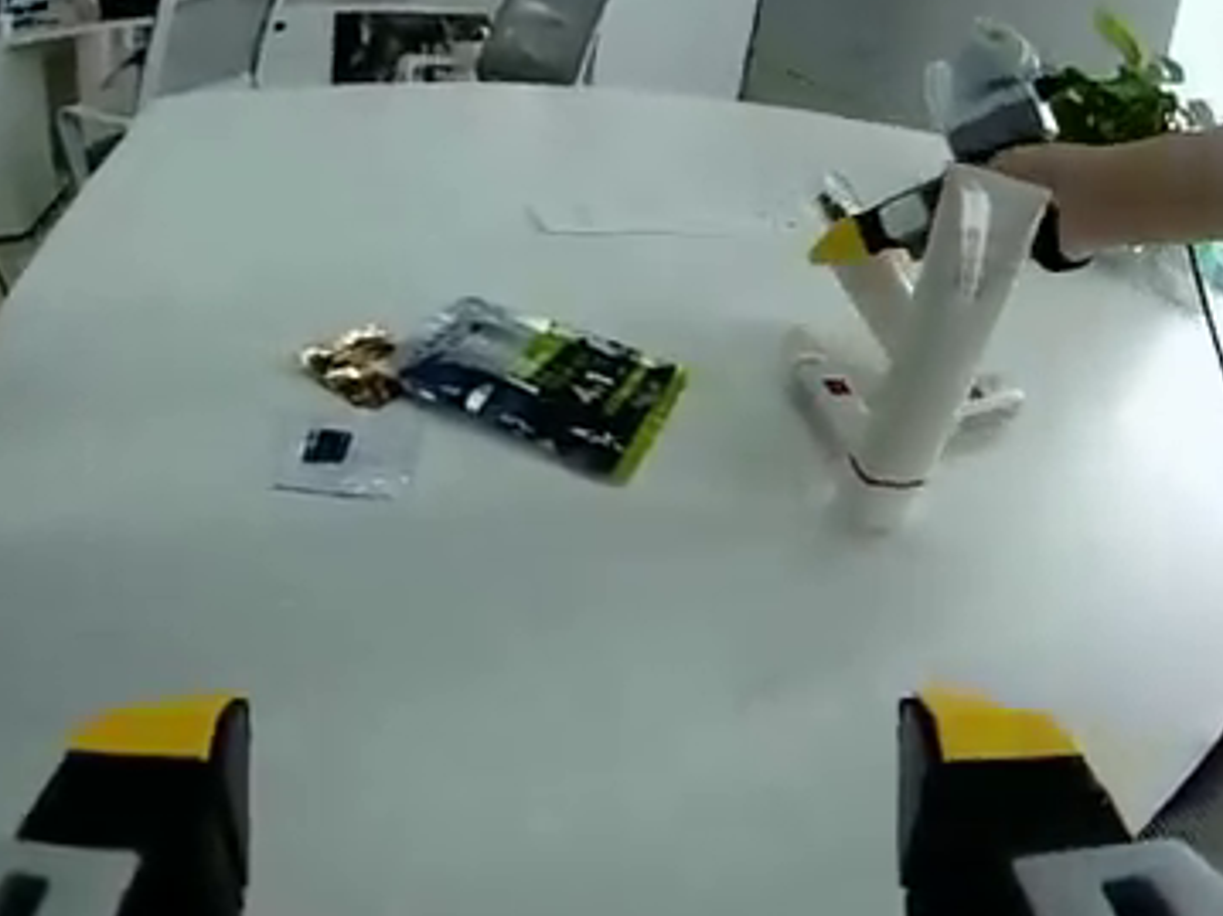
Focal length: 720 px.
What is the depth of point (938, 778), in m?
0.079
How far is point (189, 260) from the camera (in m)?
0.485
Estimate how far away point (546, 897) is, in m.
0.183
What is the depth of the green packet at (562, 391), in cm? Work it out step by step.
Physical size ≈ 15.5 cm
Opposite edges: (416, 335), (658, 428)
Size in the image = sqrt((658 - 416)^2 + (428 - 335)^2) = 259 px
Depth = focal length * physical size / size in the image = 720 * 15.5 / 259 = 43.1 cm
